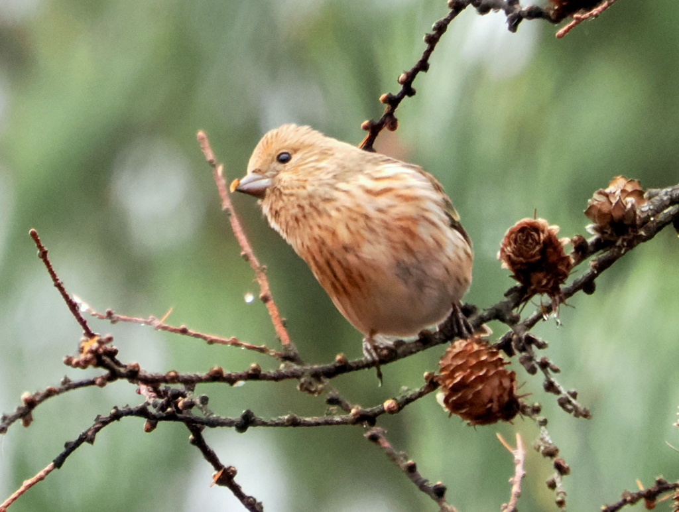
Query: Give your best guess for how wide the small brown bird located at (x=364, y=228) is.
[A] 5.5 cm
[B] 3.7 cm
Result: [A] 5.5 cm
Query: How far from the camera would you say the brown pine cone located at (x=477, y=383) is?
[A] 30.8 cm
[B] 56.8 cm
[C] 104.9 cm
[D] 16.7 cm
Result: [A] 30.8 cm
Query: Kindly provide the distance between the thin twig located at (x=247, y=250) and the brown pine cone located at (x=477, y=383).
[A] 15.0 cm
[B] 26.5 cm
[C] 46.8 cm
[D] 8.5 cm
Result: [D] 8.5 cm
